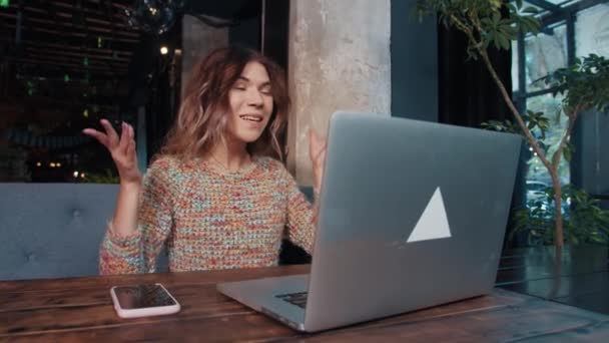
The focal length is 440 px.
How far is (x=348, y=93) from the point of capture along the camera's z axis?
1.93 m

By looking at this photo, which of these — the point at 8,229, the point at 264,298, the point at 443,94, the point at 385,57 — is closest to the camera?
the point at 264,298

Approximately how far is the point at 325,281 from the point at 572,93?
7.53 ft

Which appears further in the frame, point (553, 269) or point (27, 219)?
point (27, 219)

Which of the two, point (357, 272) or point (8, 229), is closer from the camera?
point (357, 272)

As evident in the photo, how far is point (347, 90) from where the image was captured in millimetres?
1930

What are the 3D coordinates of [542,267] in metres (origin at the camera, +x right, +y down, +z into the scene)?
(0.58, 0.23, 1.07)

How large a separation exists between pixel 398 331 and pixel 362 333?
0.16ft

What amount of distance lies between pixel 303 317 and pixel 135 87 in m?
5.25

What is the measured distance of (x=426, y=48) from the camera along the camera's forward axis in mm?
3668

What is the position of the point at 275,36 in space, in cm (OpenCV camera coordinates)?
(-13, -63, 207)

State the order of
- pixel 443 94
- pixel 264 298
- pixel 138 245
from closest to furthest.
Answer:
pixel 264 298 → pixel 138 245 → pixel 443 94

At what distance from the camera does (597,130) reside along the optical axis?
150 inches

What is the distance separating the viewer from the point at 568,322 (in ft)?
2.01

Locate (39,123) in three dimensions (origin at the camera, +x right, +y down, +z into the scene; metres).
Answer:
(-2.45, -0.44, 4.09)

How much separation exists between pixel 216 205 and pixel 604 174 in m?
3.76

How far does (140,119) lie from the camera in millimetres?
5105

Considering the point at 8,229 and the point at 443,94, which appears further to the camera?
the point at 443,94

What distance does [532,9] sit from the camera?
2.17m

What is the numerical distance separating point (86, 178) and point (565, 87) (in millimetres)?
3254

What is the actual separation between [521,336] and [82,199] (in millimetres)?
1383

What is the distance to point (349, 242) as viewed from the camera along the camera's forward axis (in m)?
0.51

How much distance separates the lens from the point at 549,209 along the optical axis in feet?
9.61
